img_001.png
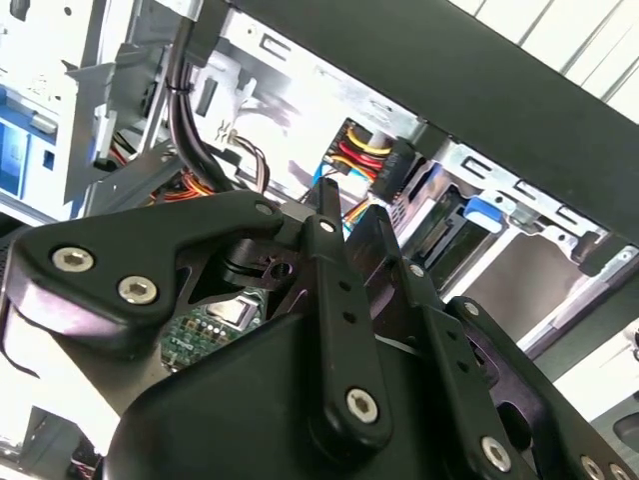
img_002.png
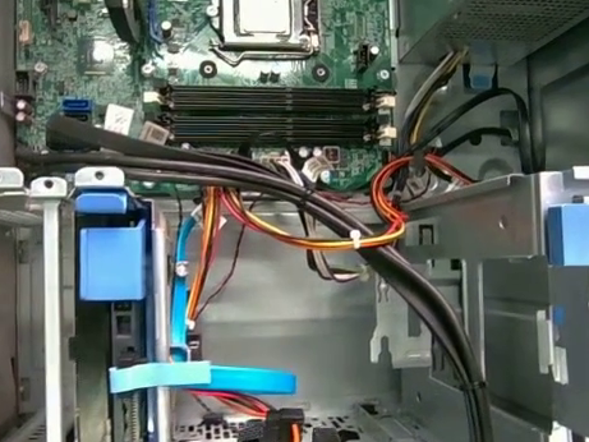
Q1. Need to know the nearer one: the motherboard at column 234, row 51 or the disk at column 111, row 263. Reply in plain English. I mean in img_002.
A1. The disk is in front.

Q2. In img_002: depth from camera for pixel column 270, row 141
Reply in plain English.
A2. Estimated at 33.1 centimeters.

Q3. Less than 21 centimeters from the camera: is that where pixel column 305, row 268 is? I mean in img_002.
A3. no

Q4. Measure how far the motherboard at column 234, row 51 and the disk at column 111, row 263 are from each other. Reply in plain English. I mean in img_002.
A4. Just about 20.8 centimeters.

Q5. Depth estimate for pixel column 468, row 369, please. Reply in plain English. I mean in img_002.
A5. About 22.5 centimeters from the camera.

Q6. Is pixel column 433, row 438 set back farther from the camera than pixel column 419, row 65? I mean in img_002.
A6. no

